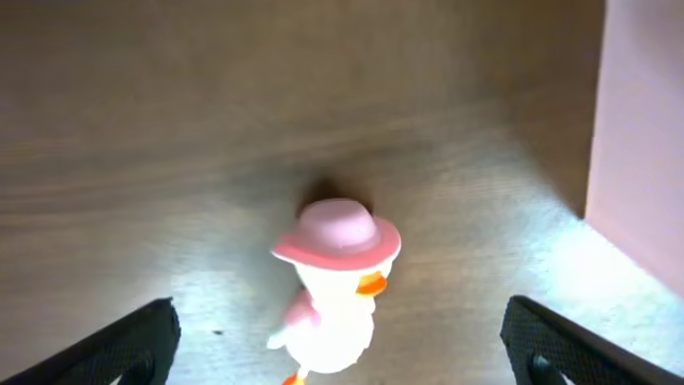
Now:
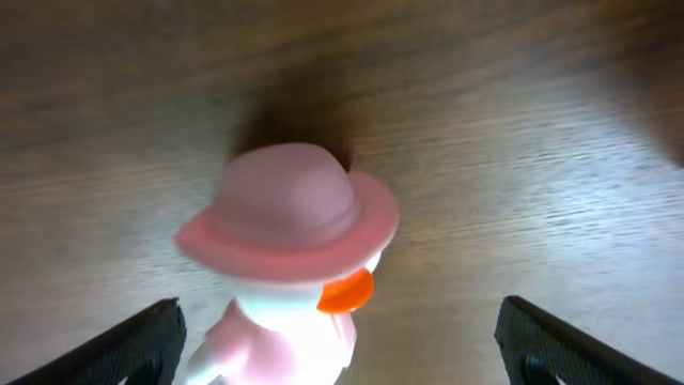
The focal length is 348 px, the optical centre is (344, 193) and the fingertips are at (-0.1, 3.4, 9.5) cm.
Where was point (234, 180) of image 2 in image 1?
[307, 217]
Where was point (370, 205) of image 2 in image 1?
[385, 235]
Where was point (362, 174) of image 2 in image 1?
[381, 218]
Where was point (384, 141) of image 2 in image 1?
[393, 199]
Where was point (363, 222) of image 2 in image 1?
[381, 245]
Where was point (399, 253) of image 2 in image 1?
[403, 271]
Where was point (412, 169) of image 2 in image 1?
[410, 216]
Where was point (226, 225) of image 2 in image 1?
[302, 241]
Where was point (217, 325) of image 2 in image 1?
[290, 308]
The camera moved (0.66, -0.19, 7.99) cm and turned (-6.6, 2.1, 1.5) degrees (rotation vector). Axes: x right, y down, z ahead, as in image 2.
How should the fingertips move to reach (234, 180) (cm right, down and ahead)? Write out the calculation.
In image 1: (307, 217)
Lens distortion: small
With the camera's turn undone = (307, 217) rotated by (6.6, -2.1, -1.5) degrees = (294, 178)
Disparity in x = 294 - 234 = 60 px
Pixels from centre = 294 - 344 = -50 px
Depth = (focal length * move right - pixels from centre * move ahead) / disparity = (348 * 0.66 - (-50) * 7.99) / 60 = (229.68 - (-399.5)) / 60 = 629.18 / 60 = 10.5 cm
Right of the camera = (x - centre x) * depth / focal length = (234 - 344) * 10.5 / 348 = -3.3 cm
Down from the camera = (y - centre y) * depth / focal length = (180 - 193) * 10.5 / 348 = -0.4 cm
From the fingertips = (right, down, depth) - fingertips = (-3.3, -0.4, 10.5) - (-0.1, 3.4, 9.5) = (-3.2, -3.8, 1.0) cm
Would closing now pinch that exact spot? no
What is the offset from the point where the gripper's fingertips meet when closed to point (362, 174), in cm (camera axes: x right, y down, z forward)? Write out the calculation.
In image 1: (381, 218)
Lens distortion: small
With the camera's turn undone = (381, 218) rotated by (6.6, -2.1, -1.5) degrees = (368, 177)
Disparity in x = 368 - 362 = 6 px, too small to triangulate
Depth by eye: about 12.5 cm
Right of the camera = (x - centre x) * depth / focal length = (362 - 344) * 12.5 / 348 = 0.6 cm
Down from the camera = (y - centre y) * depth / focal length = (174 - 193) * 12.5 / 348 = -0.7 cm
From the fingertips = (right, down, depth) - fingertips = (0.6, -0.7, 12.5) - (-0.1, 3.4, 9.5) = (0.7, -4.1, 3.0) cm
Would closing now pinch that exact spot? no
